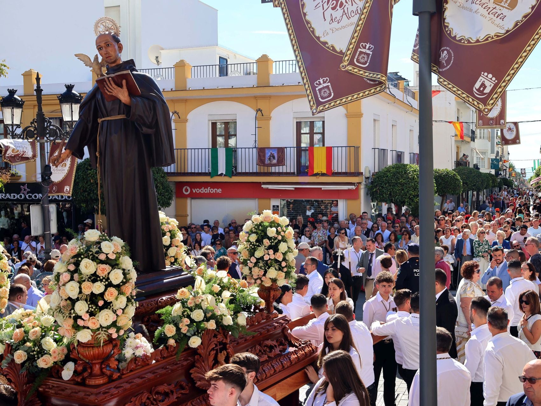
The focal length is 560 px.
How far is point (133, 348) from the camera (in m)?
4.12
